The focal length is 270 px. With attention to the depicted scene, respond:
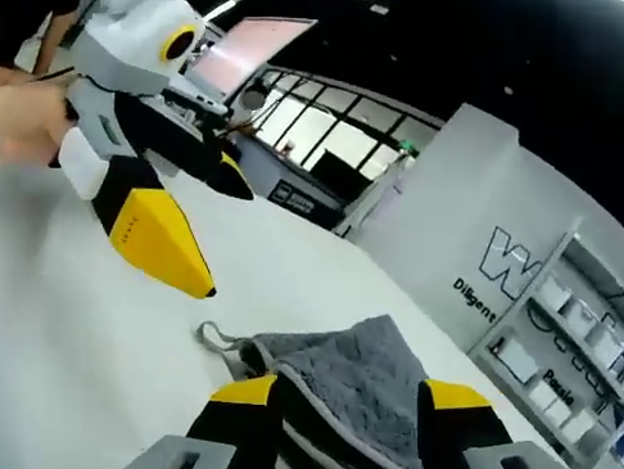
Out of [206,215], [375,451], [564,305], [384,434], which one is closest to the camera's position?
[375,451]

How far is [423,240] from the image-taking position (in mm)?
2413

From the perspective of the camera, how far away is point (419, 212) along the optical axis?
2460 mm

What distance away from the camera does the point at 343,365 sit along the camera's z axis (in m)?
0.167

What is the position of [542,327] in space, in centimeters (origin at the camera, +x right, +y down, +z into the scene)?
(196.2, 76.2, 160.6)

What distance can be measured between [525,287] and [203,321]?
2.547 m

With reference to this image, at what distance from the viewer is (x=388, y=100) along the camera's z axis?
12.094 feet

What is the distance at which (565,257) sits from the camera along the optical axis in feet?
5.250

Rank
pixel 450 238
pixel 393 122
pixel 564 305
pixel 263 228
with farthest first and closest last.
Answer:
1. pixel 393 122
2. pixel 450 238
3. pixel 564 305
4. pixel 263 228

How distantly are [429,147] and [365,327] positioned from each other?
8.992 feet

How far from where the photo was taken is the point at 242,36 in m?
0.493

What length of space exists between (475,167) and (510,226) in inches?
26.13

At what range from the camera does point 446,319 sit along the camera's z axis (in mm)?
2172

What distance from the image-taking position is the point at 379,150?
11.873 ft

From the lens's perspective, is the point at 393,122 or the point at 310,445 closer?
the point at 310,445

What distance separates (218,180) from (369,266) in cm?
71.0

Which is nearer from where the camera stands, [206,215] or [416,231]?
[206,215]

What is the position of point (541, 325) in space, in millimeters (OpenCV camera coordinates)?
(1954, 752, 1619)

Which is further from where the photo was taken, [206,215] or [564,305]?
[564,305]

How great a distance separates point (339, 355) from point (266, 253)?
247mm

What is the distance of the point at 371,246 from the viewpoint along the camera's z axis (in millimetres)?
2646

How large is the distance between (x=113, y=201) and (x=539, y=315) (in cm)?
264.8

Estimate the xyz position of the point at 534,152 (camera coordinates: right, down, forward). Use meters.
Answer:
(2.180, -0.901, 1.957)
